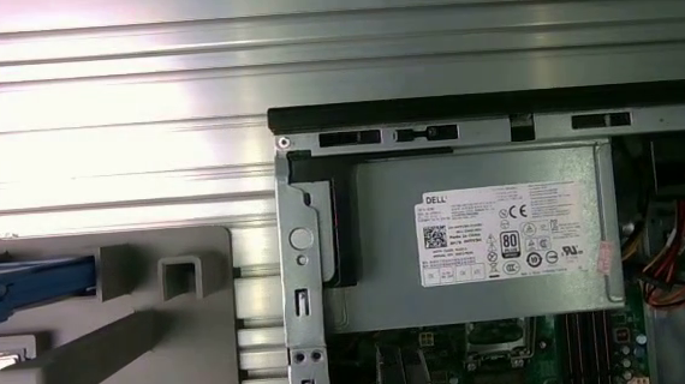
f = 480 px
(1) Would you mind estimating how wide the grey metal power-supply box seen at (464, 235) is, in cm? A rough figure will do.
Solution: about 8cm
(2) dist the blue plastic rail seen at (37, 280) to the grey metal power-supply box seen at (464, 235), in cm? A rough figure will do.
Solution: about 24cm
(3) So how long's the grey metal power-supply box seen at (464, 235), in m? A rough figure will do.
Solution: about 0.12m
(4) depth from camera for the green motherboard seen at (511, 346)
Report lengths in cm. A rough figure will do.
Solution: about 35cm
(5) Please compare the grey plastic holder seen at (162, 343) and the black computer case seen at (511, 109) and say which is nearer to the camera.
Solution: the black computer case
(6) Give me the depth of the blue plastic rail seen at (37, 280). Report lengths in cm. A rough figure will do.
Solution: about 27cm
